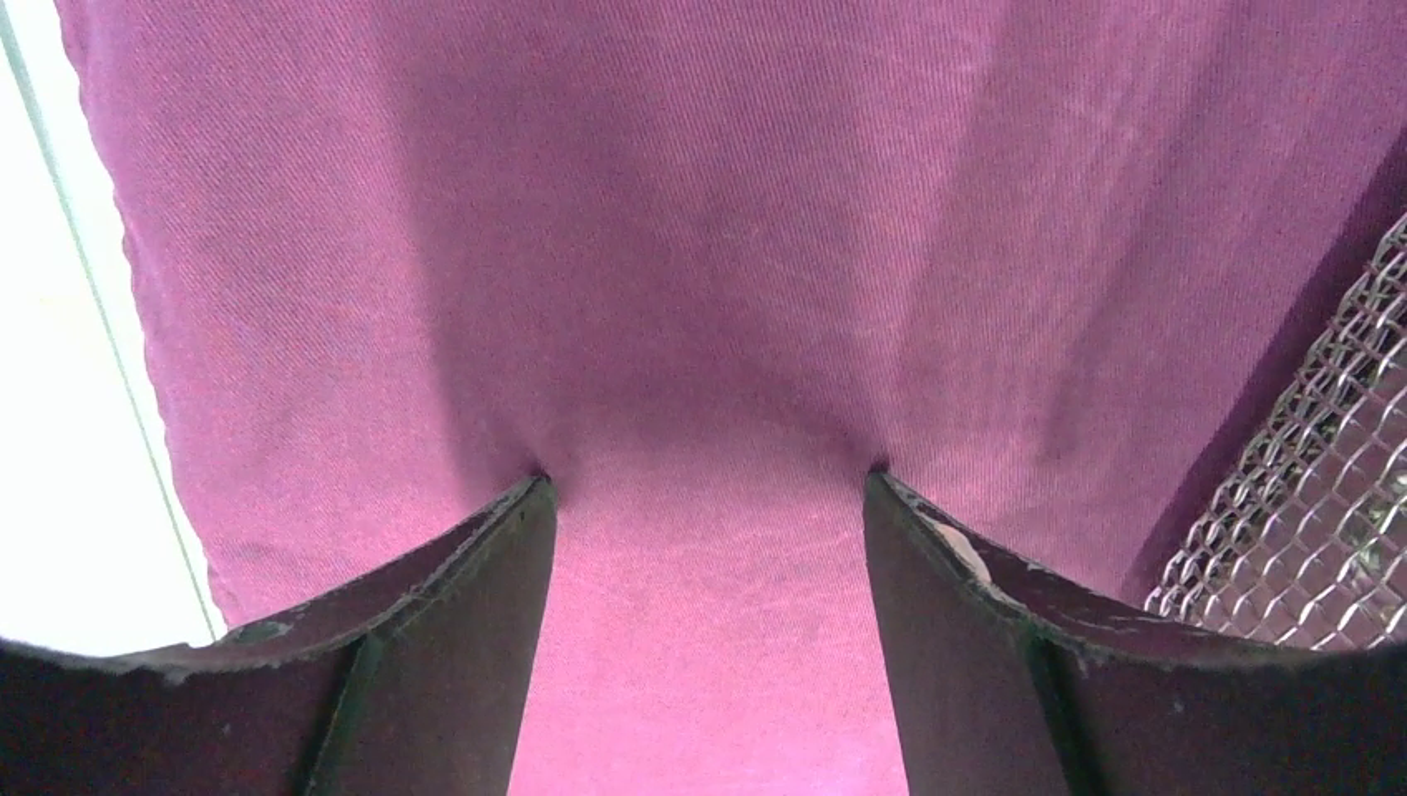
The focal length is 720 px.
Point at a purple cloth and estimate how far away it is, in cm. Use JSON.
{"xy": [686, 252], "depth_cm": 12.2}
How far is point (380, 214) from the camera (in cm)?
11.8
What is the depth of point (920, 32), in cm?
10.5
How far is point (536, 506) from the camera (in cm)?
13.2
